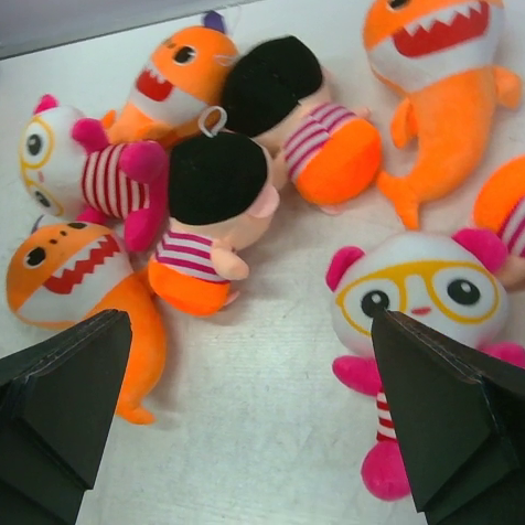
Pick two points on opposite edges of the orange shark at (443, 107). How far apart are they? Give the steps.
True size ≈ 11.2 cm
Endpoints: (395, 112), (521, 100)
Size in the image = √((521 − 395)² + (112 − 100)²) = 127 px
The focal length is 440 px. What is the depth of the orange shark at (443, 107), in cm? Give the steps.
Distance = focal length × true size ÷ size in the image = 440 × 11.2 ÷ 127 = 38.8 cm
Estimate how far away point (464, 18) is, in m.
0.348
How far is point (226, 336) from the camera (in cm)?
42.4
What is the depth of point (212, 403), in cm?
40.8
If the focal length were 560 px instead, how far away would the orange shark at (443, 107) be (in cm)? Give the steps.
Distance = focal length × true size ÷ size in the image = 560 × 11.2 ÷ 127 = 49.4 cm
